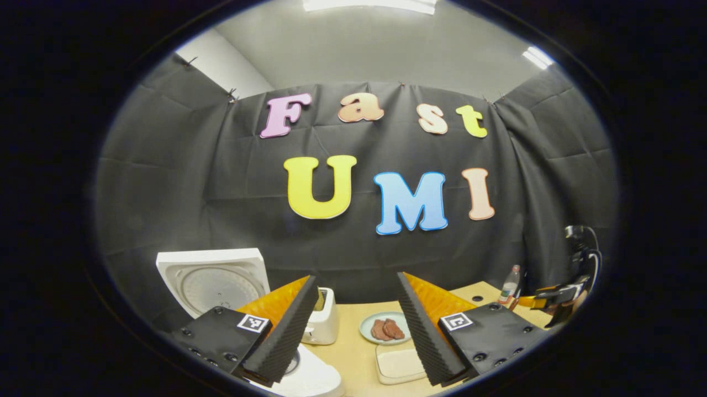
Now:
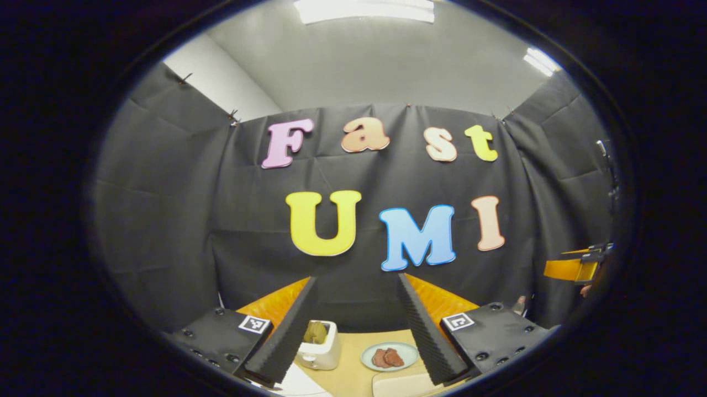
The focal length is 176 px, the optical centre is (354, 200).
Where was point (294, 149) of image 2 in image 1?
[292, 119]
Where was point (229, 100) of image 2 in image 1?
[228, 81]
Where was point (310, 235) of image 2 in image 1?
[306, 197]
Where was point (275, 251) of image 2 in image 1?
[271, 215]
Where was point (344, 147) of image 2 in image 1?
[341, 117]
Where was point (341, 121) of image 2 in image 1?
[338, 95]
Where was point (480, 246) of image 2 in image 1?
[471, 215]
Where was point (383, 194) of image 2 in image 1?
[377, 159]
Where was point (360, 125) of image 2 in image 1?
[356, 99]
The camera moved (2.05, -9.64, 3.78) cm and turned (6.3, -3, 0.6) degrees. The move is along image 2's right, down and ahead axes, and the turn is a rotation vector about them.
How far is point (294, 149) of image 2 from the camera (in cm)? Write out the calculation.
In image 1: (292, 119)
Lens distortion: too large to triangulate
Estimated depth ≈ 88.0 cm
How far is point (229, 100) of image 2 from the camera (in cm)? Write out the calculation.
In image 1: (228, 81)
Lens distortion: too large to triangulate
Estimated depth ≈ 110.7 cm
